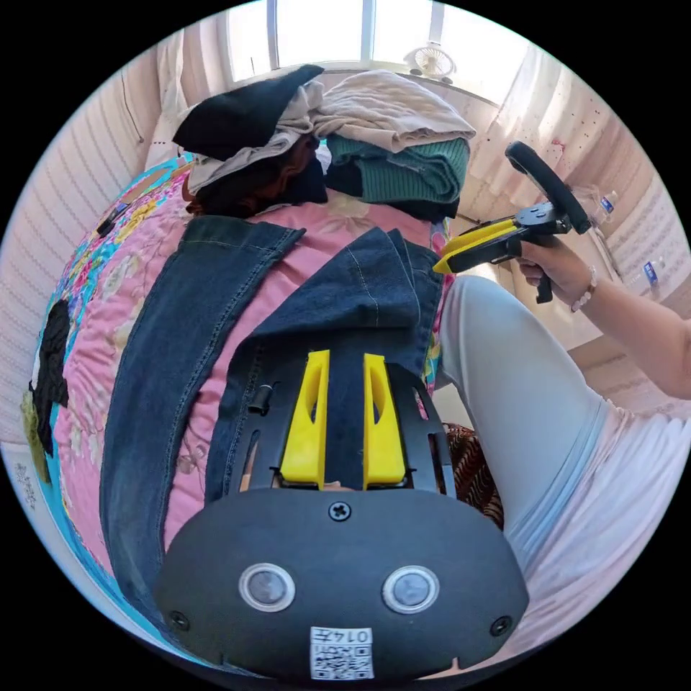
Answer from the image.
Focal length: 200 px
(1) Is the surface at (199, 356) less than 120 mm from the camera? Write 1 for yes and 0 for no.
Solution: 0
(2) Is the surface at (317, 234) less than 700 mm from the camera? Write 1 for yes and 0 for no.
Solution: 1
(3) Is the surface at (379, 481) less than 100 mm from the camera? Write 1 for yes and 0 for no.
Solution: 1
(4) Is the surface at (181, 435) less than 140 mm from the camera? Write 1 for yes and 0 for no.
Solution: 0
